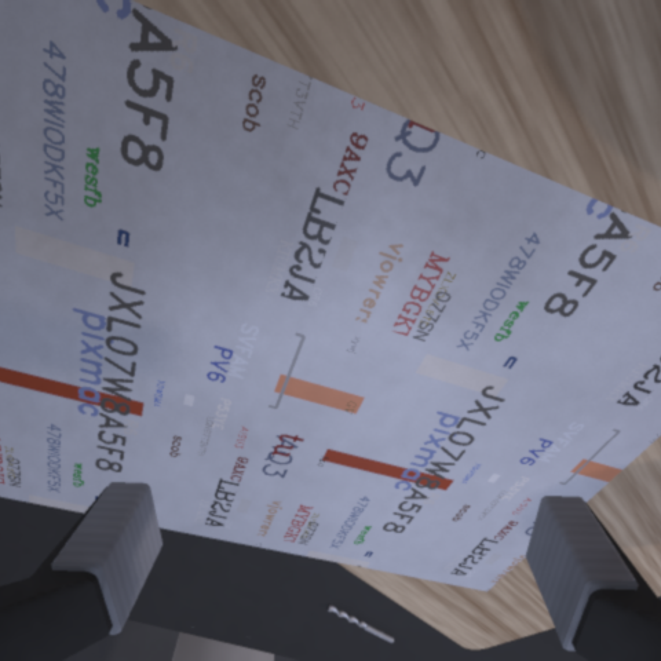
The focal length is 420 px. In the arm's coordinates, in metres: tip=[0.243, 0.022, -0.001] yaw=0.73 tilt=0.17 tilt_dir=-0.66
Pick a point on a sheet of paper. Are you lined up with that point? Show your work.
Sheet of paper: pixel (271, 298)
Going straight down, the gripper lands at: (343, 350)
Offset right in the image ≈ -0.025 m
Offset up in the image ≈ 0.021 m
Image right, in the arm's axes = (cos(yaw), sin(yaw)) = (cos(0.73), sin(0.73)) = (0.745, 0.667)
Image up, in the arm's axes = (-sin(yaw), cos(yaw)) = (-0.667, 0.745)
Move = offset right × image right + offset up × image up = -0.025 × (0.745, 0.667) + 0.021 × (-0.667, 0.745) = (-0.033, -0.001) m
New position = tip + move = (0.243, 0.022) + (-0.033, -0.001) = (0.210, 0.021) m
Distance to move = √((-0.033)² + (-0.001)²) = 0.033 m
Lined up (within 0.02 m)? 0.033 ≥ 0.02, so no
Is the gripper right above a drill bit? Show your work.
Drill bit: pixel (361, 623)
Going straight down, the gripper lands at: (343, 350)
Offset right in the image ≈ 0.014 m
Offset up in the image ≈ -0.210 m
Image right, in the arm's axes = (cos(yaw), sin(yaw)) = (cos(0.73), sin(0.73)) = (0.745, 0.667)
Image up, in the arm's axes = (-sin(yaw), cos(yaw)) = (-0.667, 0.745)
Move = offset right × image right + offset up × image up = 0.014 × (0.745, 0.667) + (-0.210) × (-0.667, 0.745) = (0.150, -0.147) m
New position = tip + move = (0.243, 0.022) + (0.150, -0.147) = (0.393, -0.125) m
Distance to move = √(0.150² + (-0.147)²) = 0.210 m
Lined up (within 0.02 m)? 0.210 ≥ 0.02, so no
